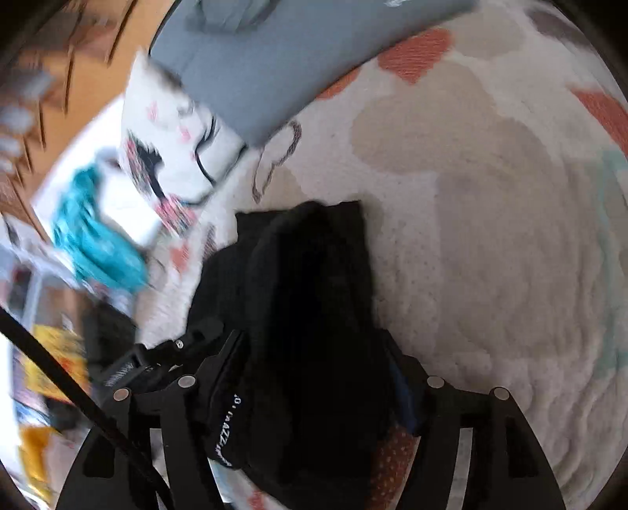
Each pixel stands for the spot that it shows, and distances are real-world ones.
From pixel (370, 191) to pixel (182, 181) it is 39.4 centimetres.
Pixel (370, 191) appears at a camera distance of 13.1 centimetres.
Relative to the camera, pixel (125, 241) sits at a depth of 60.3 centimetres.
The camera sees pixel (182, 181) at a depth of 38.6 centimetres.
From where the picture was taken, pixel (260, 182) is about 27.2 centimetres away.
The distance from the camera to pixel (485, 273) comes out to 7.5 centimetres.
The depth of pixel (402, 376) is 7.5 centimetres.
